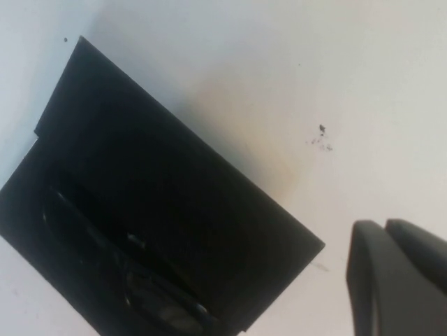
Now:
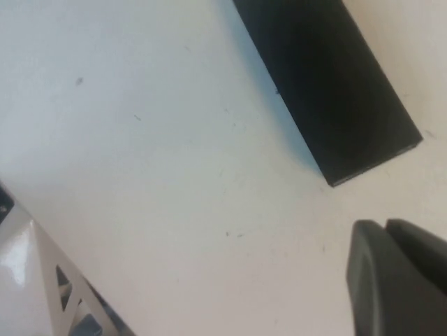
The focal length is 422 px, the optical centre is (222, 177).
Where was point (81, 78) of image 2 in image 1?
out of view
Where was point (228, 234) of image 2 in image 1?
out of view
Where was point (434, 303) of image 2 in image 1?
on the gripper
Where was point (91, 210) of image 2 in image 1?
out of view
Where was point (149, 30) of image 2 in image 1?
out of view
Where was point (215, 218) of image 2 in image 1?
out of view
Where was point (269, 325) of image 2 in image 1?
out of view
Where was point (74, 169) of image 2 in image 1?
out of view
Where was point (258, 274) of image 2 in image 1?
out of view
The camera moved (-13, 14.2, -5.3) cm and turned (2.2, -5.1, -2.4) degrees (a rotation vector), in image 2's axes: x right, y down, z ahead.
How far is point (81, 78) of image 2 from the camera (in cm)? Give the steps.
In image 1: out of view, so can't triangulate
Estimated depth: about 43.4 cm
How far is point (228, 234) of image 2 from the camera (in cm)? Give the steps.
In image 1: out of view, so can't triangulate
Estimated depth: about 36.4 cm
